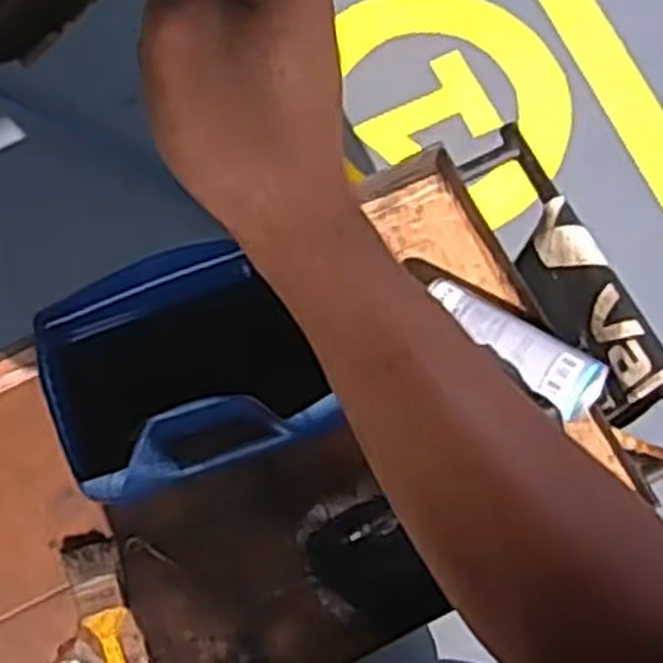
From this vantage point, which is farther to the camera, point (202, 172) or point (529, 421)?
point (529, 421)

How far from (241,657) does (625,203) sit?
141.0cm

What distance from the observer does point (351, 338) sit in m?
0.33

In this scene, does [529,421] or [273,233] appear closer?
[273,233]

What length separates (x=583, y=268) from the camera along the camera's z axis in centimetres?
103.4

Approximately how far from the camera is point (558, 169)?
2.04 meters

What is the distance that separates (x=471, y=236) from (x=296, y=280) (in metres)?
0.75

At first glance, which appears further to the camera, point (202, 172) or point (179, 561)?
point (179, 561)

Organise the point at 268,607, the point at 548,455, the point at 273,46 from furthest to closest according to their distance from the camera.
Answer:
the point at 268,607, the point at 548,455, the point at 273,46

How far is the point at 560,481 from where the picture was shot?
1.195ft

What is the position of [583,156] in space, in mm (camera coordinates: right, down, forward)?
(529, -364, 2033)

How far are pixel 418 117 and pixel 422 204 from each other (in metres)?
0.99

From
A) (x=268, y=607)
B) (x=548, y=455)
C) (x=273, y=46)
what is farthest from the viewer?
(x=268, y=607)

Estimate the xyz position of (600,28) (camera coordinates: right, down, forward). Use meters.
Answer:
(0.565, -0.633, 2.063)

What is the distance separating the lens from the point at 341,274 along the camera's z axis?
0.32 m

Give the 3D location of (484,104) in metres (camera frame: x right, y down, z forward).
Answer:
(0.314, -0.463, 1.996)

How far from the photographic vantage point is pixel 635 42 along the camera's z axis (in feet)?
7.30

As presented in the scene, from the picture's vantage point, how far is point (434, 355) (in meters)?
0.34

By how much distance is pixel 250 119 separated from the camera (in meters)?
0.30

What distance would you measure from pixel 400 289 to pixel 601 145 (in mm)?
1798

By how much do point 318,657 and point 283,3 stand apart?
0.75 m

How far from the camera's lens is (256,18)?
0.965 ft

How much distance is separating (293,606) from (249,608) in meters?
0.04
